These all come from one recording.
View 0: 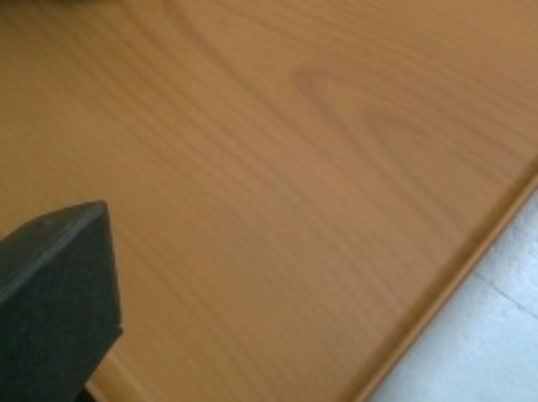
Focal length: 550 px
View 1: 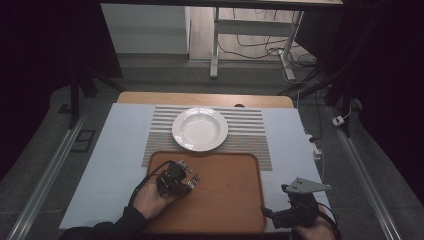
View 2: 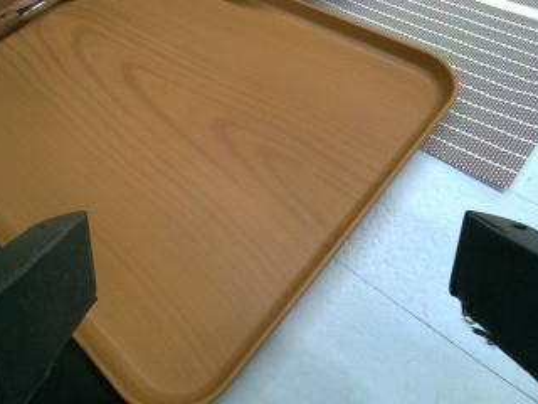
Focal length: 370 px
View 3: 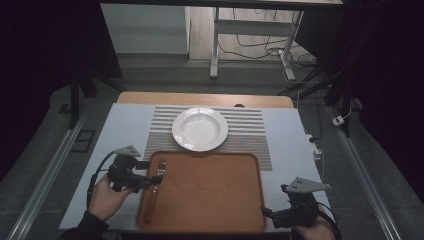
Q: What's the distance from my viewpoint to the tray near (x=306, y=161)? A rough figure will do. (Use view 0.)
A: approximately 218 mm
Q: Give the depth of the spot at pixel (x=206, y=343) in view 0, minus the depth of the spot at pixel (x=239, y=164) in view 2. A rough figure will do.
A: -31 mm
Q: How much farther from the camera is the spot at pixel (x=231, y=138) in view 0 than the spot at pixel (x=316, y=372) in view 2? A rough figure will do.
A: 63 mm
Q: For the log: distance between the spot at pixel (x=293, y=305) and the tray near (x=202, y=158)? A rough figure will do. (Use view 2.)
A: approximately 105 mm
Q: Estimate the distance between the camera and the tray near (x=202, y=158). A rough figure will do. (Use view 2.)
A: approximately 225 mm
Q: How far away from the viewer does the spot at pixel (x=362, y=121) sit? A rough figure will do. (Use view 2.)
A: approximately 234 mm
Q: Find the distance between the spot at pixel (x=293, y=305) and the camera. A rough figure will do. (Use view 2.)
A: approximately 173 mm
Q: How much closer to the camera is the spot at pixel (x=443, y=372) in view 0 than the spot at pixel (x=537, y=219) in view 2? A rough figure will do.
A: 30 mm
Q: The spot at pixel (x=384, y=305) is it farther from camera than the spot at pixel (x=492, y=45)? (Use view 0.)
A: no
